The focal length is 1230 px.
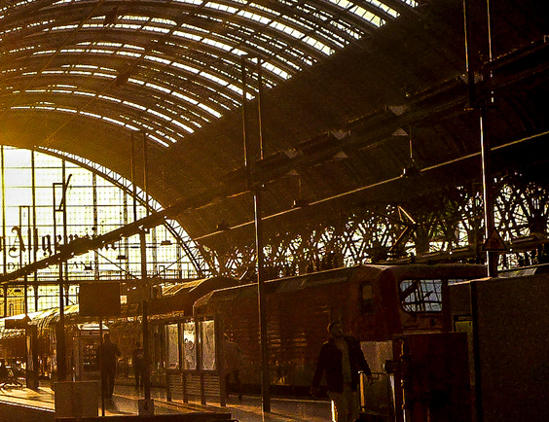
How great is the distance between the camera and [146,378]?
2267cm

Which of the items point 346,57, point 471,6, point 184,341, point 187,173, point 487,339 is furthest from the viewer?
point 187,173

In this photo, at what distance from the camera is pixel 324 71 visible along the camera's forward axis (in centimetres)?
4592

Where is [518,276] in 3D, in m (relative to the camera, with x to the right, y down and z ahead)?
(2.34, 0.64, 12.00)

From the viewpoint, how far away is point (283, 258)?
57.1 meters

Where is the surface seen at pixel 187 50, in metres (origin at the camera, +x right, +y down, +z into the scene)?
(-3.58, -6.60, 50.66)

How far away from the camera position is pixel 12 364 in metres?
52.3

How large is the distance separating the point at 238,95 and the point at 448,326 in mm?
31525

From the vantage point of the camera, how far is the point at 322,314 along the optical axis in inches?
1133

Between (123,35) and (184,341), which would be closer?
(184,341)

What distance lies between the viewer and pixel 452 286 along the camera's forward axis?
14.4 m

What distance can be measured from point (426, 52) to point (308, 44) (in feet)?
21.7

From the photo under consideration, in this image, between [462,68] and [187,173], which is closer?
[462,68]

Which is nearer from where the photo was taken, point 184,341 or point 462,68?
point 184,341

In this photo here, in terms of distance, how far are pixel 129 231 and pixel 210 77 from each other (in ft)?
95.9

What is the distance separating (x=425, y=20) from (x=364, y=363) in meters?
24.0

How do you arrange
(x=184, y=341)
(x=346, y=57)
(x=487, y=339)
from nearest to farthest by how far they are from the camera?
(x=487, y=339) < (x=184, y=341) < (x=346, y=57)

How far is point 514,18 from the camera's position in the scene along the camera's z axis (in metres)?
36.6

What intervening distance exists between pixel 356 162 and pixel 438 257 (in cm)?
1691

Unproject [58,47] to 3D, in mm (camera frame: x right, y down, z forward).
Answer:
(-8747, -6655, 49777)

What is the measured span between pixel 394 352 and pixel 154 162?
53.9 m

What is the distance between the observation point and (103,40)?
5001cm

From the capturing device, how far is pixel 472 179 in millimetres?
37907
